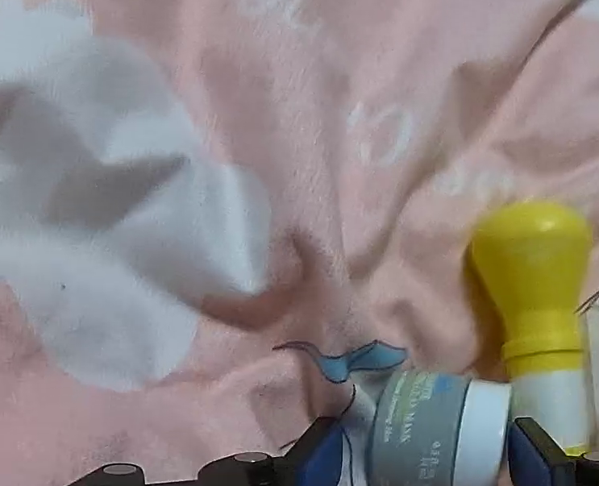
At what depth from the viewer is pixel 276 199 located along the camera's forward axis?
164 mm

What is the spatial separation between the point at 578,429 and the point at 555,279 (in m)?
0.05

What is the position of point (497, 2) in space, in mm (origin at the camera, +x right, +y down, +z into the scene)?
(76, -99, 222)

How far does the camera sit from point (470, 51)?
210 mm

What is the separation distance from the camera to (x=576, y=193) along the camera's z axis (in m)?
0.20

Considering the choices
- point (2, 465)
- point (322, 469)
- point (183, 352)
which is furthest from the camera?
point (183, 352)

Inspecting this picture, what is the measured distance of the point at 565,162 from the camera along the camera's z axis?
208 millimetres

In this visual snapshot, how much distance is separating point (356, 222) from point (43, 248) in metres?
0.09

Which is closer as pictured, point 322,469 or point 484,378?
point 322,469

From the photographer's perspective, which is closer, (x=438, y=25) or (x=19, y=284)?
(x=19, y=284)

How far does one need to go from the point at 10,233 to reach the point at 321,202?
0.269 feet

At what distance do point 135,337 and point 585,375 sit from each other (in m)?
0.13

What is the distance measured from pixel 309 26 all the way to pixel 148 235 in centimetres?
9.1

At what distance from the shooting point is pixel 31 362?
0.382 ft

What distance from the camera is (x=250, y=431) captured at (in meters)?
0.15

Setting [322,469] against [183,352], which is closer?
[322,469]

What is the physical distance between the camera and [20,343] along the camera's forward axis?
11.8 centimetres

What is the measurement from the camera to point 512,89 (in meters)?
0.22

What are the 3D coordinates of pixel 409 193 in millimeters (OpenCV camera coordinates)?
(35, -16, 194)

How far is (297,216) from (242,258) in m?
0.02

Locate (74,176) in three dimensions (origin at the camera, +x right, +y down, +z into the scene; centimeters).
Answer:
(-5.9, -1.8, 14.9)

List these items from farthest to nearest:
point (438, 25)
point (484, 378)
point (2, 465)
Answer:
1. point (438, 25)
2. point (484, 378)
3. point (2, 465)

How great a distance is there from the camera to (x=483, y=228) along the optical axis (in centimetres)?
18.2
